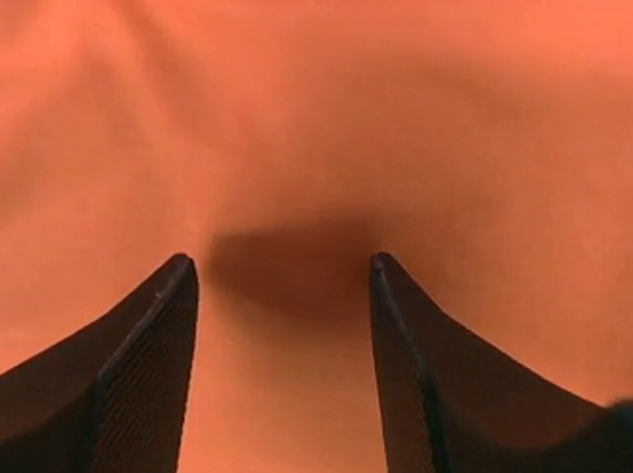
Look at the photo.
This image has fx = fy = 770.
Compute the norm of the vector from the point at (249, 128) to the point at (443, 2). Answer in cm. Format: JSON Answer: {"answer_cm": 4.7}
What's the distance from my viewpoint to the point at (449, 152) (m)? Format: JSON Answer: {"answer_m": 0.150}
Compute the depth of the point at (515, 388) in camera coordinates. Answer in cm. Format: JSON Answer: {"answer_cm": 8.5}
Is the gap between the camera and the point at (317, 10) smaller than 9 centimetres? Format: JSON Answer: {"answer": false}
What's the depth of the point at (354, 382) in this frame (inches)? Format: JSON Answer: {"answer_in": 7.0}
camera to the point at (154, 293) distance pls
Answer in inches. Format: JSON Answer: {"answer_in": 4.8}
